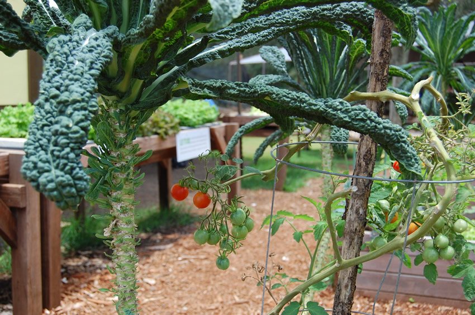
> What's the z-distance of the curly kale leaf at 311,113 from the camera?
roughly 106.8 cm
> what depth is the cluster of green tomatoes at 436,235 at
roughly 115.1 cm
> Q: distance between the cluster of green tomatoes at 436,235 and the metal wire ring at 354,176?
roughly 23.0 cm
